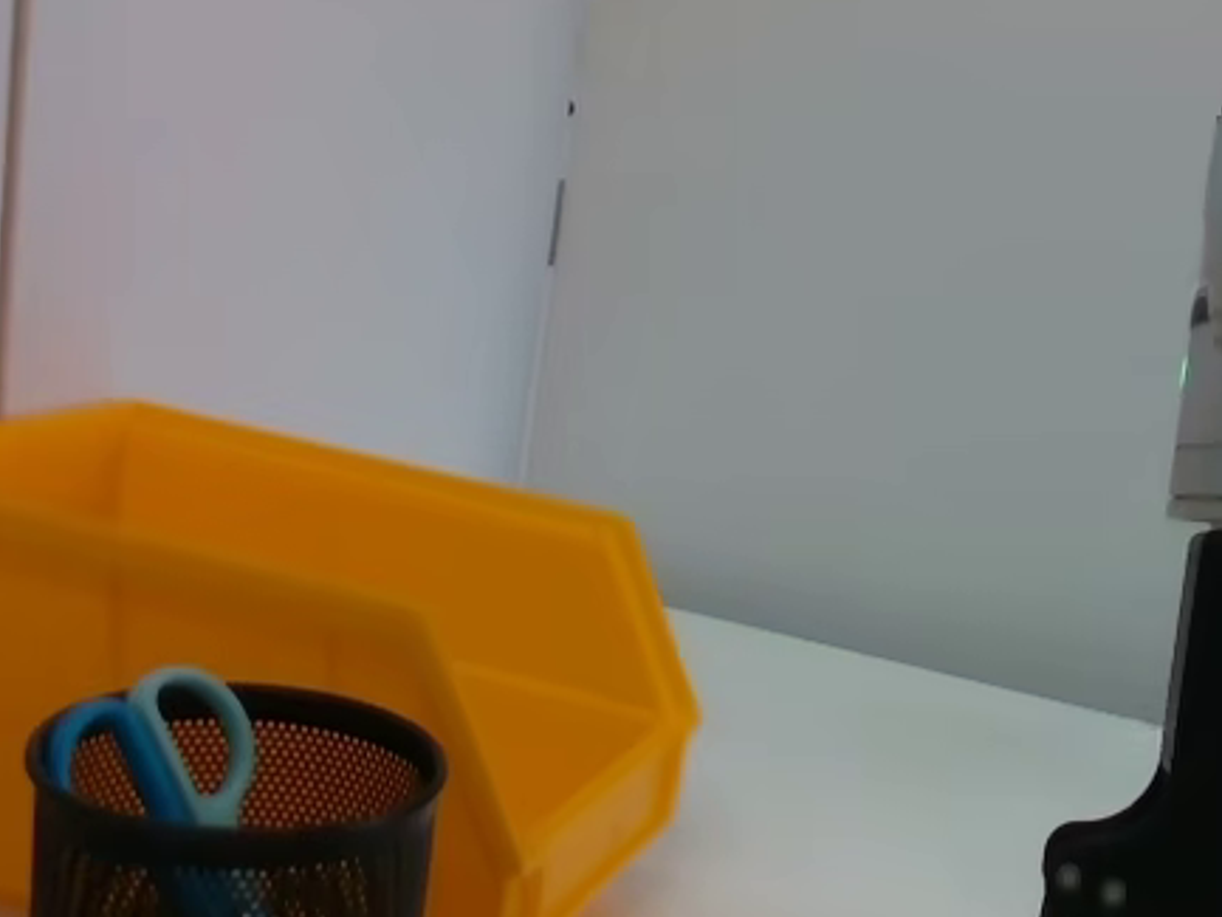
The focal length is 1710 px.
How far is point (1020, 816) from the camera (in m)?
0.70
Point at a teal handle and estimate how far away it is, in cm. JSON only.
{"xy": [148, 695], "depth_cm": 37.2}
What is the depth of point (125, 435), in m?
0.58
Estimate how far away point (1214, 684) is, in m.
0.32
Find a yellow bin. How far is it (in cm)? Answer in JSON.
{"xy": [136, 540], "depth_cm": 43.6}
